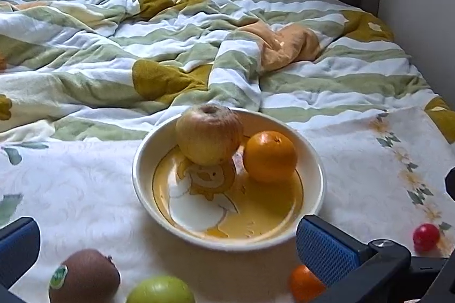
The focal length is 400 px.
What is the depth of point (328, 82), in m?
0.899
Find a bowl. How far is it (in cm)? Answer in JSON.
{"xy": [160, 143], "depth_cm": 43.9}
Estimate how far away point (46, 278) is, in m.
0.334
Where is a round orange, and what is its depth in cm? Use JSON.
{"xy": [270, 157], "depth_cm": 38.9}
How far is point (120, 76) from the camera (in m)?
0.834
